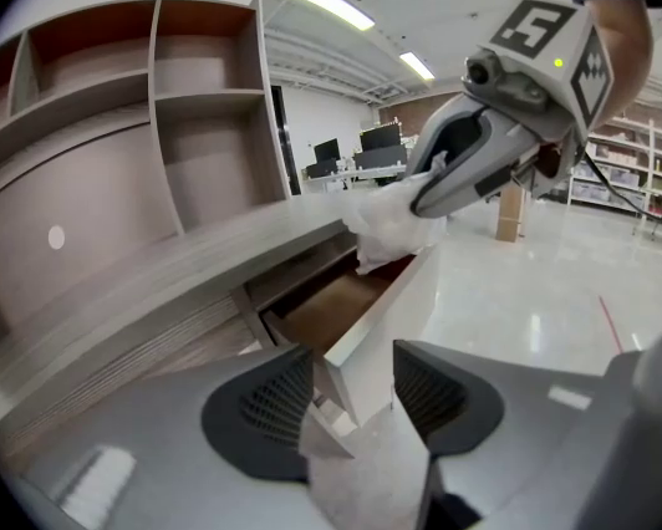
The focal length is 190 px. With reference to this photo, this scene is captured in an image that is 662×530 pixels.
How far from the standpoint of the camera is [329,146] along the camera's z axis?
2.873 m

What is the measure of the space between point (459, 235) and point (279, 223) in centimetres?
211.3

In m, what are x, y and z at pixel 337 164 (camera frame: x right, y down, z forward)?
(0.087, -1.648, 2.847)

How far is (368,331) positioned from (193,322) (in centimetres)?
12.8

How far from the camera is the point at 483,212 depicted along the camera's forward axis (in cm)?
225.2

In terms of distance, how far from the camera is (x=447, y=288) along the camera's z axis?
3.555 ft

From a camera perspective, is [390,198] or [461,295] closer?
[390,198]

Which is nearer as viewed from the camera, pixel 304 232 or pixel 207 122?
pixel 304 232

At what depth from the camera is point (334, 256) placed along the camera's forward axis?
0.718ft

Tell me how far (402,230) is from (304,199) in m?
0.259

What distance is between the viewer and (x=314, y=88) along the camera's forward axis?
10.128ft

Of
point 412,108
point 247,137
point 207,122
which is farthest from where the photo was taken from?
point 412,108

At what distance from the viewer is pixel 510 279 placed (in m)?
0.950

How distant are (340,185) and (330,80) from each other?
2344 millimetres

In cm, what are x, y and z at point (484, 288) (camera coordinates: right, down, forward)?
(97.6, 16.3, 97.3)

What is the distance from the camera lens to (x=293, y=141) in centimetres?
322.5

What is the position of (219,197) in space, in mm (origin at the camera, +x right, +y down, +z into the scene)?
(-302, -177, 455)

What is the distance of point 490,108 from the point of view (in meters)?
0.082

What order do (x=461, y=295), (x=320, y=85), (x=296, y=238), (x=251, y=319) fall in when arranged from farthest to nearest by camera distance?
(x=320, y=85) > (x=461, y=295) > (x=251, y=319) > (x=296, y=238)

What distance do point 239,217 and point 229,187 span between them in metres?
0.221

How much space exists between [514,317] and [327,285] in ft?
3.540

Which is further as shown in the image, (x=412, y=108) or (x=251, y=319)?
(x=412, y=108)

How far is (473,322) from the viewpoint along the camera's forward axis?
79.2cm
